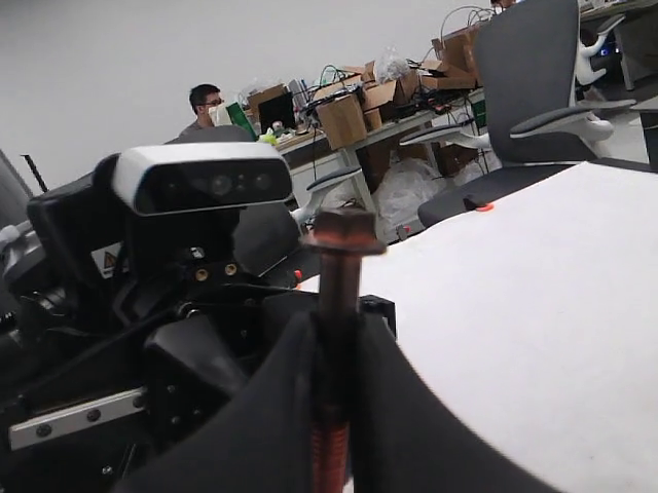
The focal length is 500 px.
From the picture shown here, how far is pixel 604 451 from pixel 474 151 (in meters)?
1.93

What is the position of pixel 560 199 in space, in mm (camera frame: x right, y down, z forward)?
(270, -28, 605)

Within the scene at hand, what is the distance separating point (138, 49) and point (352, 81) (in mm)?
1484

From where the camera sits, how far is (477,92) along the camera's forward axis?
1.97 metres

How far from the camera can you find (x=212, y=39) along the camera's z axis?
2.99 metres

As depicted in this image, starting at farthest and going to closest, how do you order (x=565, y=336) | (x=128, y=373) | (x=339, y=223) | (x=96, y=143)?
(x=96, y=143)
(x=565, y=336)
(x=128, y=373)
(x=339, y=223)

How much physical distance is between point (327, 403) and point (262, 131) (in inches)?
94.21

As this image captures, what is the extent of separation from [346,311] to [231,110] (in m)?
2.43

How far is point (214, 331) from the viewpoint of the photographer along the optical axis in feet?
0.53

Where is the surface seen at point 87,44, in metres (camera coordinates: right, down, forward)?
(-1.449, -1.047, 2.974)

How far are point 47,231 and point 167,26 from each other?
3.12 metres

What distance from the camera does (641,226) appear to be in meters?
0.48

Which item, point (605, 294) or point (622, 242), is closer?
point (605, 294)

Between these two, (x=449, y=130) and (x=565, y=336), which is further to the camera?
(x=449, y=130)

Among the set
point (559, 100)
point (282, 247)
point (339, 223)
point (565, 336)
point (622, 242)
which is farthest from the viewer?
point (282, 247)

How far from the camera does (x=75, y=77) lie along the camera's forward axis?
301.0 centimetres

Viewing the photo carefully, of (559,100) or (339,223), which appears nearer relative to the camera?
(339,223)

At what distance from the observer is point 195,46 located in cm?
300.0

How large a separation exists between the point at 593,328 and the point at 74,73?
3.29m

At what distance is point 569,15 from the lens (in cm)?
133.4

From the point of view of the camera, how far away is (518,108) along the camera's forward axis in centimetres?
148.0

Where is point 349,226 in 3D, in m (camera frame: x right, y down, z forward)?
(0.003, 0.001, 0.106)

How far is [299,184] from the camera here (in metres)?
2.25
